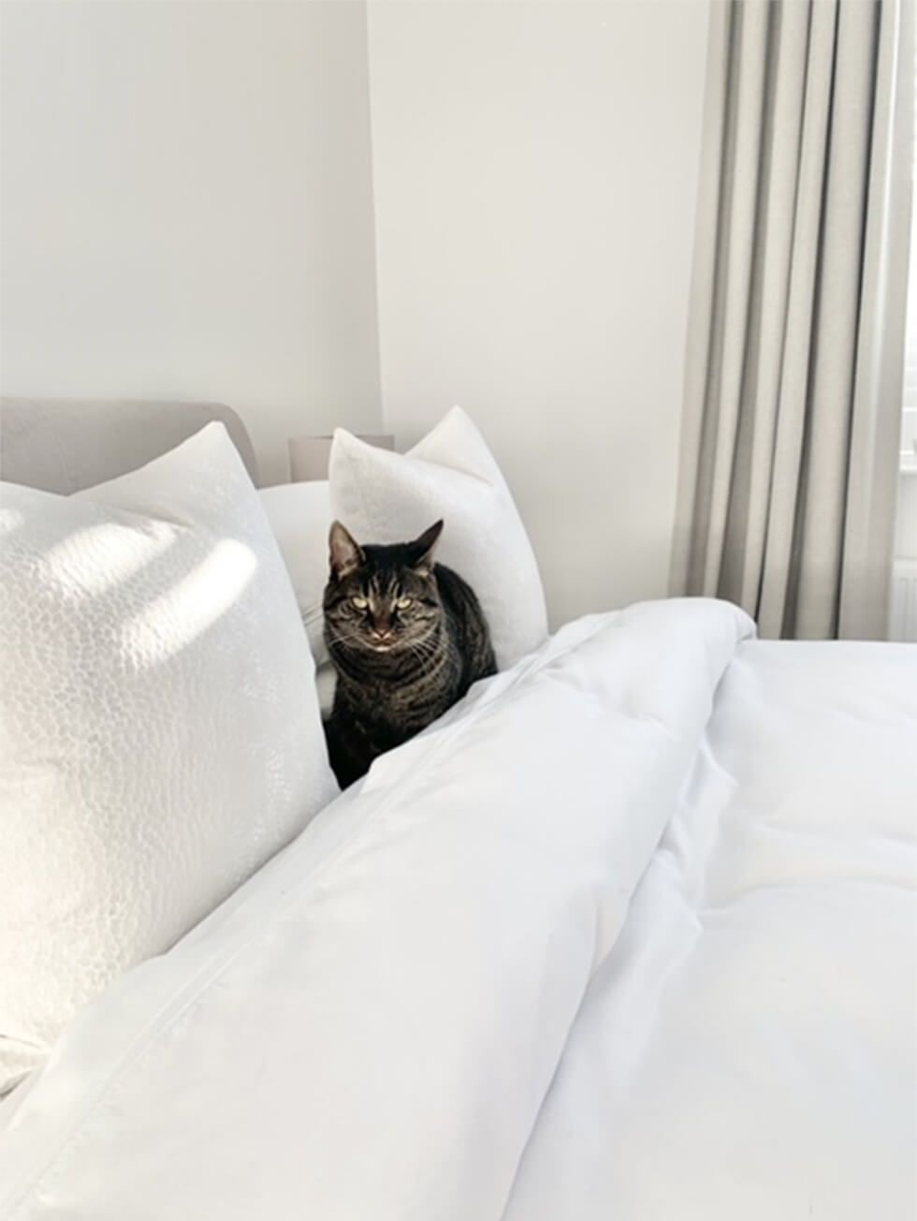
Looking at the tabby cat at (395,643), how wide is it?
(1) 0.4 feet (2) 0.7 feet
2
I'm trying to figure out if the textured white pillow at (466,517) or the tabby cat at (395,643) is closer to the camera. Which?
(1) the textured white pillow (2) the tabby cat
2
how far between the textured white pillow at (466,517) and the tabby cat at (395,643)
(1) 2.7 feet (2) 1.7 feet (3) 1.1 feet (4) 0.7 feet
3
